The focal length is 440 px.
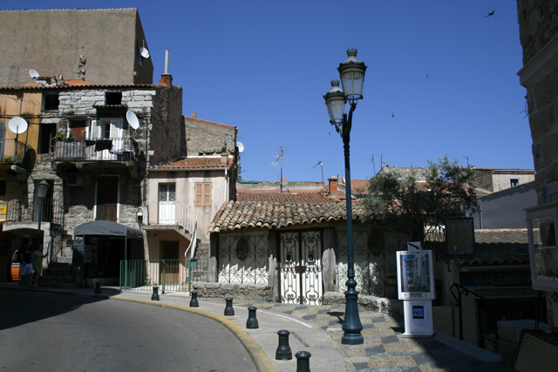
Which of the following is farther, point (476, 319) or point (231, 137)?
point (231, 137)

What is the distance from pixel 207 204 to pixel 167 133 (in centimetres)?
576

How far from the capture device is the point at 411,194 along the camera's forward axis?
38.9ft

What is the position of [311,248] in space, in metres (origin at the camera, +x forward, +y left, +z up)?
(13.91, -1.04, -1.99)

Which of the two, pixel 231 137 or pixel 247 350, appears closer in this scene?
pixel 247 350

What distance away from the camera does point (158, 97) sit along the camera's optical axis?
917 inches

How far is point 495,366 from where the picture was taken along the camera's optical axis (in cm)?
618

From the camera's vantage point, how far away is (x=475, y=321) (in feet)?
36.5

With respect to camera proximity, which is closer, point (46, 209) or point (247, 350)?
point (247, 350)

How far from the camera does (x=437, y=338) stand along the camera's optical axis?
8.05m

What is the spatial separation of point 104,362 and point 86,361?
0.28 meters

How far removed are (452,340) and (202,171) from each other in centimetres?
1579

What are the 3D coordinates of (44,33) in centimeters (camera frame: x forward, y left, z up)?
(2527, 1350, 880)

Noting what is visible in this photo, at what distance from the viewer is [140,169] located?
70.7ft

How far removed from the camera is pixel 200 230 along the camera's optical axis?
21.3 metres

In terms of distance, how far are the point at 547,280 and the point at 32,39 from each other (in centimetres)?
2825

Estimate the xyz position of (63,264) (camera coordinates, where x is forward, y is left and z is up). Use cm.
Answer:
(1917, 944, -343)

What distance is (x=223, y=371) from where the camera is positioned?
20.1 ft

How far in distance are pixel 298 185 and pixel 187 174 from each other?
15.7 meters

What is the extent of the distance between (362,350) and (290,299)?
6.75m

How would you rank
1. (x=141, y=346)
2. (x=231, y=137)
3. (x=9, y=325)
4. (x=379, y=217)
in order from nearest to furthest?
1. (x=141, y=346)
2. (x=9, y=325)
3. (x=379, y=217)
4. (x=231, y=137)

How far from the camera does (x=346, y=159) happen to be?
8.50 m

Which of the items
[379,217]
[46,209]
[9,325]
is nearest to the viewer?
[9,325]
